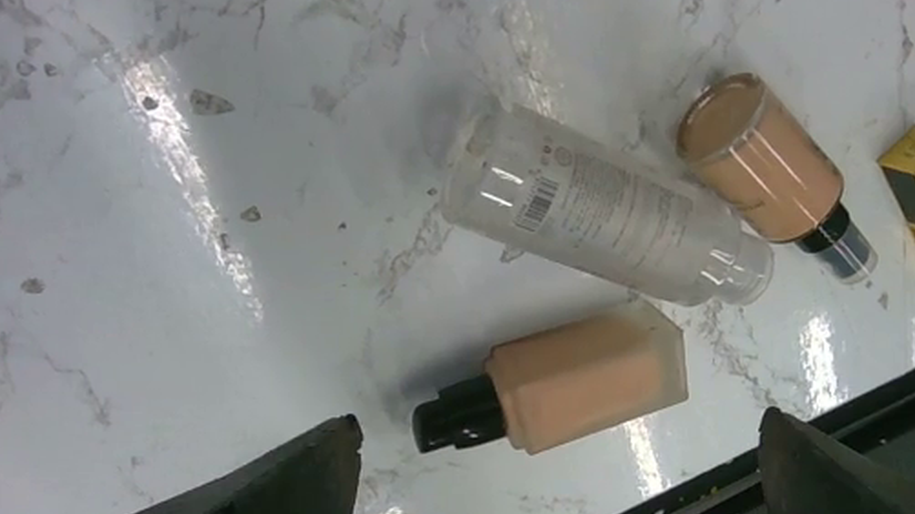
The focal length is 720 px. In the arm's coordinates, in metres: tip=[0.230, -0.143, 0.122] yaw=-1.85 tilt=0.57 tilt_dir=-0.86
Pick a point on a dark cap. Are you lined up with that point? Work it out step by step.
Dark cap: pixel (467, 416)
Spot straight below the gripper: (451, 266)
Gap right in the image ≈ -0.002 m
Gap up in the image ≈ -0.047 m
Image right, in the arm's axes = (cos(yaw), sin(yaw)) = (cos(-1.85), sin(-1.85)) = (-0.276, -0.961)
Image up, in the arm's axes = (-sin(yaw), cos(yaw)) = (0.961, -0.276)
Move = gap right × image right + gap up × image up = -0.002 × (-0.276, -0.961) + (-0.047) × (0.961, -0.276) = (-0.045, 0.015) m
Target = tip + move = (0.230, -0.143) + (-0.045, 0.015) = (0.185, -0.128) m
Length of the move = √((-0.045)² + 0.015²) = 0.047 m
Lined up (within 0.02 m)? 0.047 ≥ 0.02, so no
